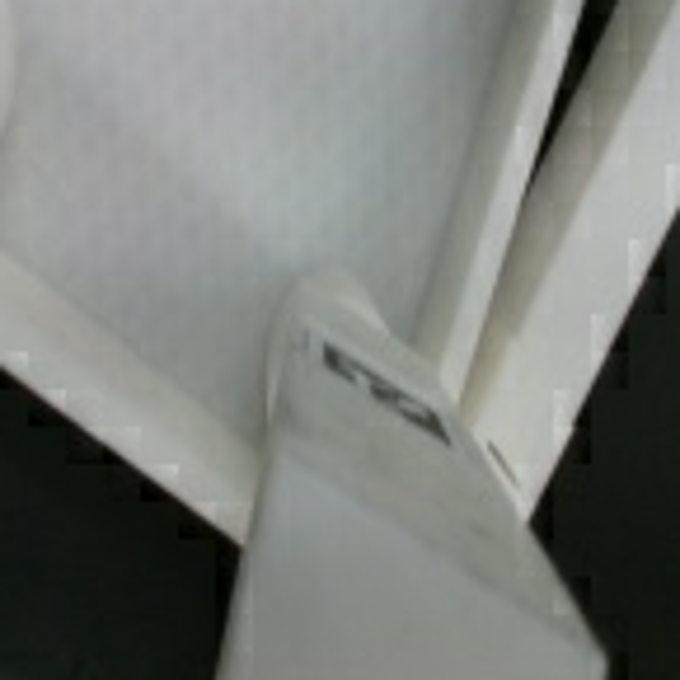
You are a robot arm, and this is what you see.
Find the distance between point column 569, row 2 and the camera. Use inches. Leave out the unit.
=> 6.7
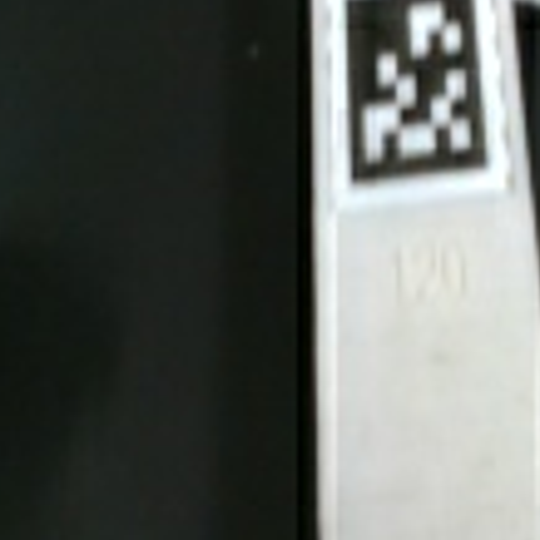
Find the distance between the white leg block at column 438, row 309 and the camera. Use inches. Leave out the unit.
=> 4.0
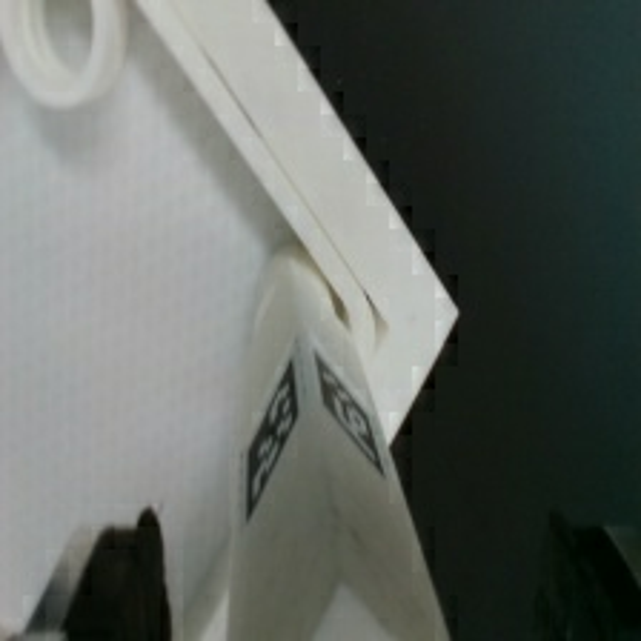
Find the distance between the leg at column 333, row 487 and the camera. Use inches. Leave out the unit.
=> 3.3
